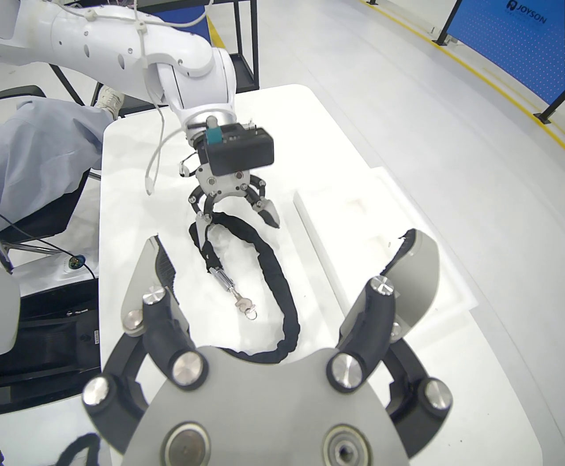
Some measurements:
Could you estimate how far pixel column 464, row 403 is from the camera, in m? 0.282 m.
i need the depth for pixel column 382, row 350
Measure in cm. 6.3 cm.
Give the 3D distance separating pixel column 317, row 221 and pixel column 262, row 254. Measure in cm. 11.6 cm.
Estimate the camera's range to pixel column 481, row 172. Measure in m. 1.328 m.
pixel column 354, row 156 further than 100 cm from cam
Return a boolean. False
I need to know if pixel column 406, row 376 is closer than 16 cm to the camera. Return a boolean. True
